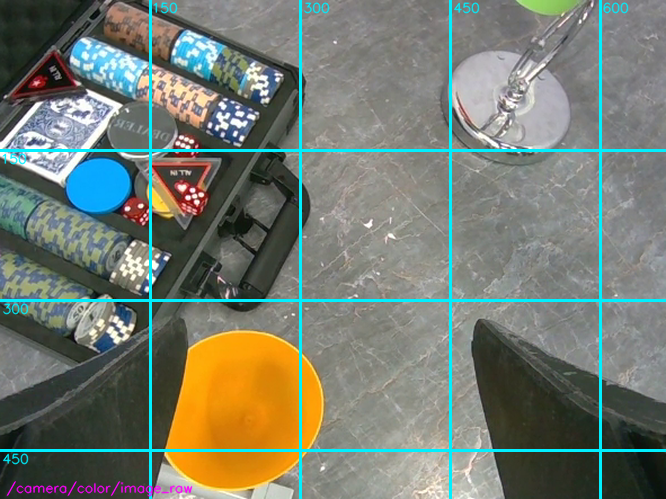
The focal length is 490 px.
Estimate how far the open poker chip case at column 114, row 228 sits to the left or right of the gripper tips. 176 millimetres to the left, roughly.
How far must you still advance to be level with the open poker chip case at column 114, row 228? 194 millimetres in the pointing direction.
